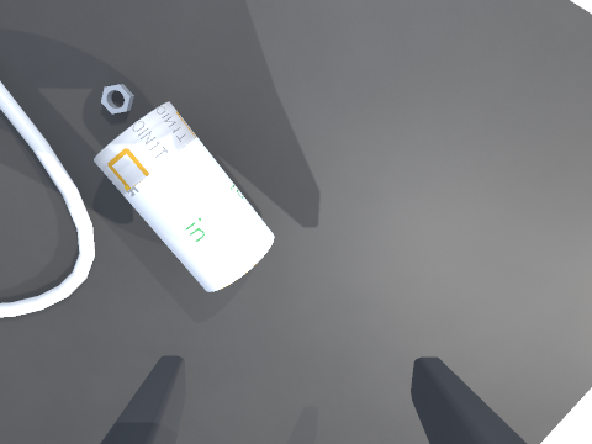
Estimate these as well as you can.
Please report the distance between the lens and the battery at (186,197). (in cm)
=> roughly 14.4 cm
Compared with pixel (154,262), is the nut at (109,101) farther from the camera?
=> no
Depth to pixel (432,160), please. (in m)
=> roughly 0.177 m
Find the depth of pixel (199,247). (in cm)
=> roughly 14.9 cm
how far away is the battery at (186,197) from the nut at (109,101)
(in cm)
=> roughly 5.2 cm
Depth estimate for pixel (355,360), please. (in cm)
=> roughly 20.4 cm
